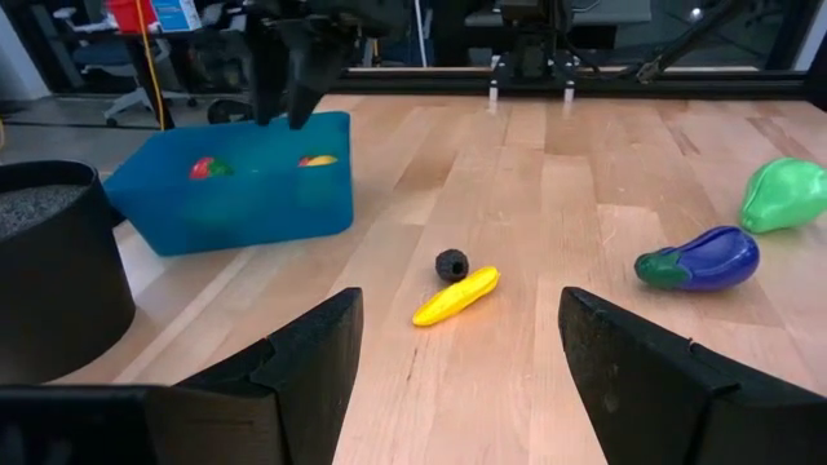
Relative to the fingertips, is the purple eggplant near x=707, y=265 or the small dark ball near x=452, y=260 nearer?
[a] the small dark ball
[b] the purple eggplant
a
